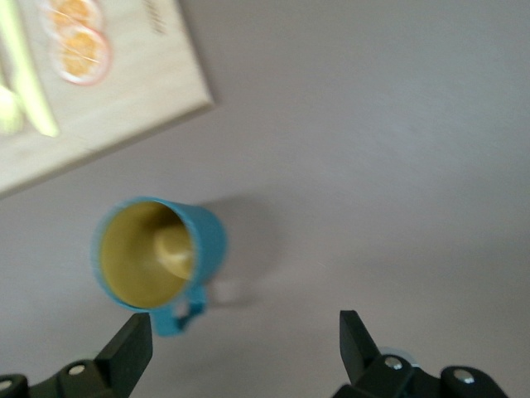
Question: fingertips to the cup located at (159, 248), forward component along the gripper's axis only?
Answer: 149 mm

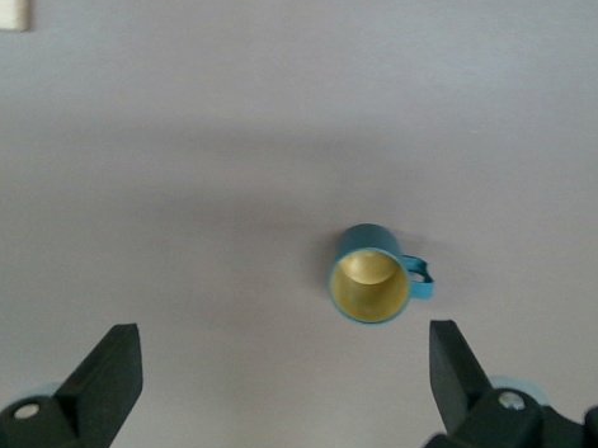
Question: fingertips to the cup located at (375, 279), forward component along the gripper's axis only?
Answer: 392 mm

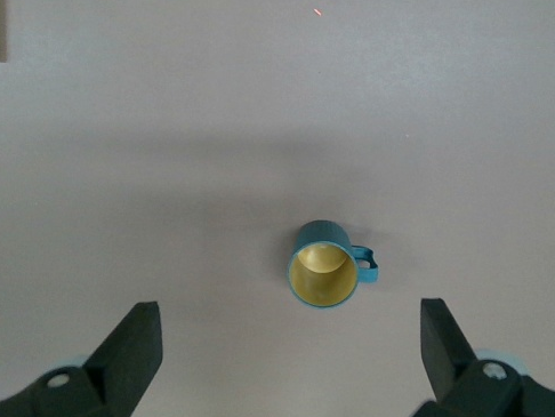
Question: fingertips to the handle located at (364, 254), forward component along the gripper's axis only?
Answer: 389 mm

